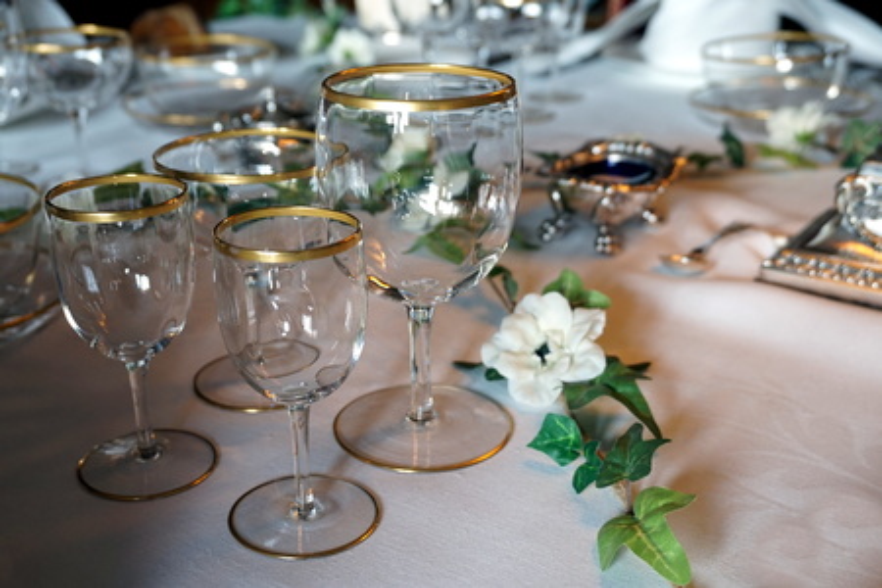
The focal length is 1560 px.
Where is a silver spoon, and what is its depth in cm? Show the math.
Pixel: (700, 251)
Edge pixels: (669, 269), (749, 224)
Size in the image = √((749 - 669)² + (269 - 224)²) = 92 px
True size ≈ 5.0 cm
Distance = focal length · true size / size in the image = 1560 · 5.0 / 92 = 84.8 cm
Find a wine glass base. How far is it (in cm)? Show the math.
Pixel: (428, 440)
Edge pixels: (334, 430), (512, 430)
Size in the image = 512 - 334 = 178 px
True size ≈ 7.9 cm
Distance = focal length · true size / size in the image = 1560 · 7.9 / 178 = 69.2 cm
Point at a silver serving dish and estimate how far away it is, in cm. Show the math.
Pixel: (608, 189)
Edge pixels: (539, 228), (685, 157)
Size in the image = √((685 - 539)² + (228 - 157)²) = 162 px
True size ≈ 9.2 cm
Distance = focal length · true size / size in the image = 1560 · 9.2 / 162 = 88.6 cm
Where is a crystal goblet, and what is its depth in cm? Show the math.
Pixel: (422, 234)
Edge pixels: (422, 65), (426, 469)
Size in the image = √((426 - 422)² + (469 - 65)²) = 404 px
True size ≈ 16.7 cm
Distance = focal length · true size / size in the image = 1560 · 16.7 / 404 = 64.5 cm
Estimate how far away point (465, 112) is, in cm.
62.3
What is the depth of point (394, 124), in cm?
62.4
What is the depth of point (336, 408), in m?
0.71
